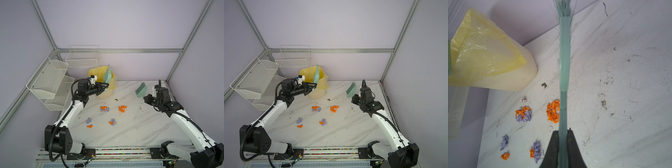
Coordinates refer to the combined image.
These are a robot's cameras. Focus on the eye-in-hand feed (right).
**How far does the mint-green brush @ (564,58) sit from the point at (479,56)? I need it in inches.**
11.4

**Please determine how far apart the point at (599,8) and the point at (506,12) are. I need it in inches.**
16.1

**Can you estimate how far the point at (612,14) is from the point at (535,65)? I need it in inches.**
14.5

**How far is the point at (595,47) to the point at (552,121)? I need it in inches.**
11.7

**In this photo, does the mint-green brush @ (564,58) lie less than 2 inches from the point the shot was taken from?**
No.

**Please report the distance between the lens and the point at (535,65). I need it in inches.**
18.5

**Tell me the distance from the camera to the point at (479,56). I need it in inches.**
10.4

